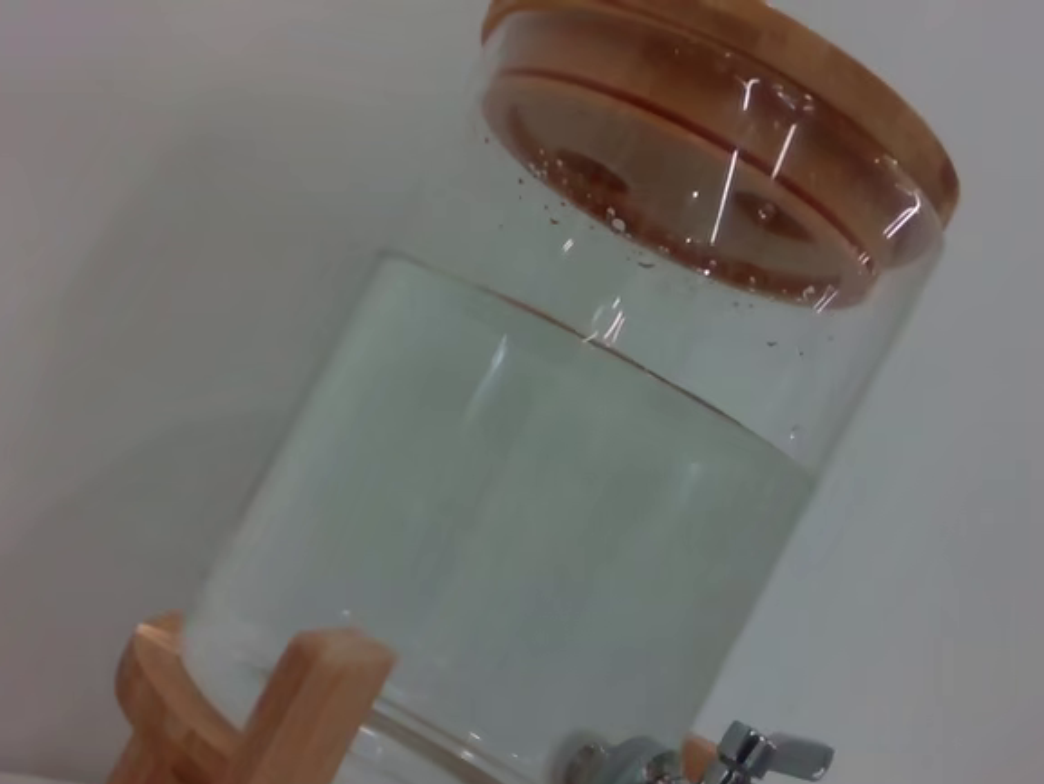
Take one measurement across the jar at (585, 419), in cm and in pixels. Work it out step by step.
Real size ≈ 13.0 cm
Endpoints: (358, 307), (792, 522)
Apparent size = sqrt((792 - 358)^2 + (522 - 307)^2) = 484 px
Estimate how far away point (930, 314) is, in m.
0.56
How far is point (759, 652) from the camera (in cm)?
59.5
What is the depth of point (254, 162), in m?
0.40
